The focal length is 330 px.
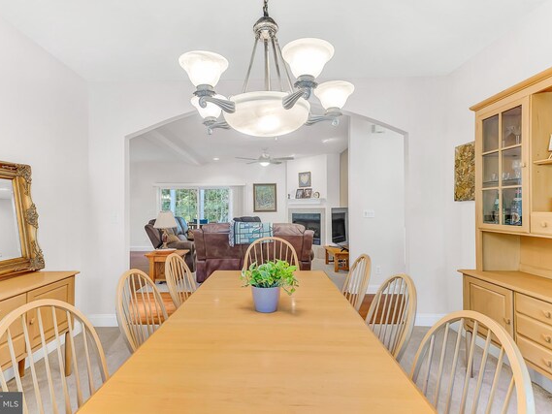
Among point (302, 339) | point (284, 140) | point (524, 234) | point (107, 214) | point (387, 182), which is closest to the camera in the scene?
point (302, 339)

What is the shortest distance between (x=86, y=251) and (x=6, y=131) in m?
1.44

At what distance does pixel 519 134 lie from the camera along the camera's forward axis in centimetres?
224

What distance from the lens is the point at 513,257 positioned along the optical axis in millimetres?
2614

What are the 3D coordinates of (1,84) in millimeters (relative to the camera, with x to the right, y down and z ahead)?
(-1964, -874, 2291)

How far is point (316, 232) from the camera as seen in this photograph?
8333mm

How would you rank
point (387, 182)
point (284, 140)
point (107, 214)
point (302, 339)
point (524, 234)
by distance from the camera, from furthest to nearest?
point (284, 140), point (387, 182), point (107, 214), point (524, 234), point (302, 339)

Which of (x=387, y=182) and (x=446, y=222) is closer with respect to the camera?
(x=446, y=222)

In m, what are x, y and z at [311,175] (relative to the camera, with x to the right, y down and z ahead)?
(0.91, -0.82, 8.46)

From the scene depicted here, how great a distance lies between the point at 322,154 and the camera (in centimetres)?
810

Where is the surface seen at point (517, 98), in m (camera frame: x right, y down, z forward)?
(1.58, -0.71, 2.21)

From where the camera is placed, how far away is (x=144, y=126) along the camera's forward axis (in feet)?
11.3

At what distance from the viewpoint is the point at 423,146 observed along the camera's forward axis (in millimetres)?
3464

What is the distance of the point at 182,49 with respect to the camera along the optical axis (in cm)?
281

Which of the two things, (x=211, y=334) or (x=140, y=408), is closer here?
(x=140, y=408)

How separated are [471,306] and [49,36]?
3.88m

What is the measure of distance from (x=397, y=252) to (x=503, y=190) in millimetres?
2351

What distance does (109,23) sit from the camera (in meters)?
2.40

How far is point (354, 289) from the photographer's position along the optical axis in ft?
8.82

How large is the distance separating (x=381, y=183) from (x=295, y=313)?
3403 millimetres

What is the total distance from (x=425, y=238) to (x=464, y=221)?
0.40m

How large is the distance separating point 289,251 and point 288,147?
3178 mm

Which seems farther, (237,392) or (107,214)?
(107,214)
